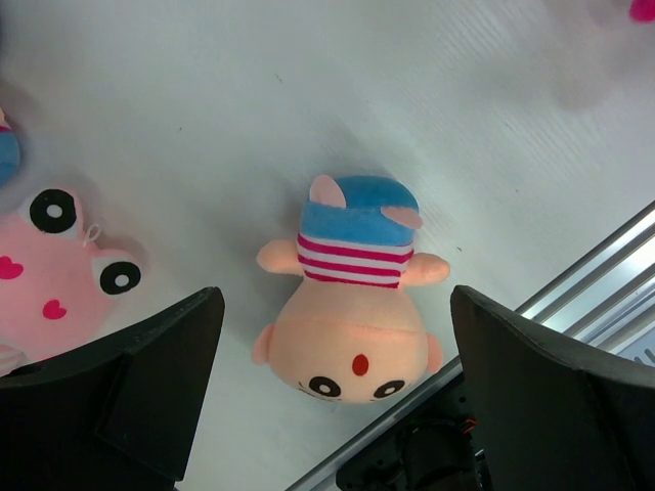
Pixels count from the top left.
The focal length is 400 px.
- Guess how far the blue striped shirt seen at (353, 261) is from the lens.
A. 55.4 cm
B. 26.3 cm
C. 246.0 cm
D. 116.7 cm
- B. 26.3 cm
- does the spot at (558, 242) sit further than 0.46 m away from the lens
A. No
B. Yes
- A. No
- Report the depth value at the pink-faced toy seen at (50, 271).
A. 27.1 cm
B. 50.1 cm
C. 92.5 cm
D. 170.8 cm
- A. 27.1 cm
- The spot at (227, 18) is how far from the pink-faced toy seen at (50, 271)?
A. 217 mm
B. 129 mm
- A. 217 mm
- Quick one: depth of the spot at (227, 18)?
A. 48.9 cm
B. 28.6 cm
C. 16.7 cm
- B. 28.6 cm
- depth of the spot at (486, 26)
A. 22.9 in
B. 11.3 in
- B. 11.3 in
